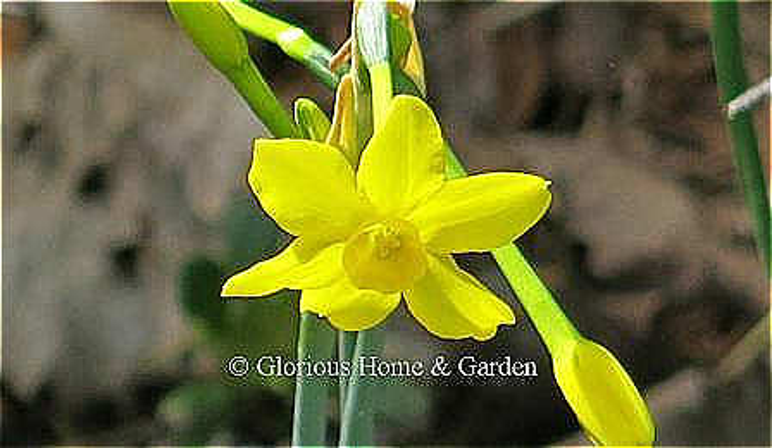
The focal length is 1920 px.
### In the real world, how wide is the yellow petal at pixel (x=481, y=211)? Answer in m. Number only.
0.006

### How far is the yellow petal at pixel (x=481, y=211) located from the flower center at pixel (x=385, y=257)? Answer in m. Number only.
0.009

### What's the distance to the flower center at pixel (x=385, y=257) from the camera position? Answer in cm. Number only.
15.4

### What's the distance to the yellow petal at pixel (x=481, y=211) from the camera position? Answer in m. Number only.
0.150

